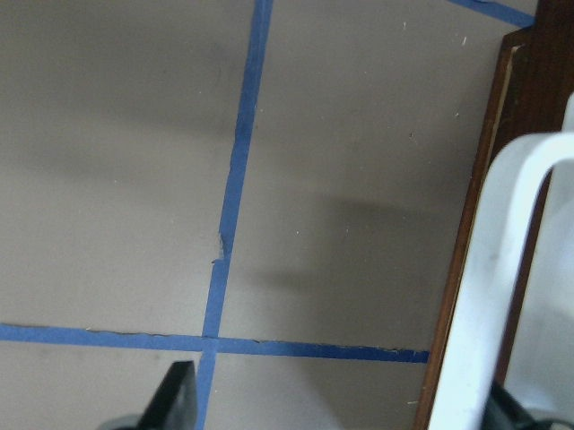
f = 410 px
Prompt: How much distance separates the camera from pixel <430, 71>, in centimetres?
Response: I'd estimate 26.8 centimetres.

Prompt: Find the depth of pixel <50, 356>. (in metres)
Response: Roughly 0.232 metres from the viewpoint.

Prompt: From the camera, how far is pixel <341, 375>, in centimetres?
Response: 28.6 centimetres.

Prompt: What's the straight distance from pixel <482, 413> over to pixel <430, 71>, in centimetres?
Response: I get 21.2 centimetres.

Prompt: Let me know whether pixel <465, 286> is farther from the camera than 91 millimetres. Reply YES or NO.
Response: YES.

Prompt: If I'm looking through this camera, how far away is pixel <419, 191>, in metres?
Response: The camera is 0.279 metres from pixel <419, 191>.

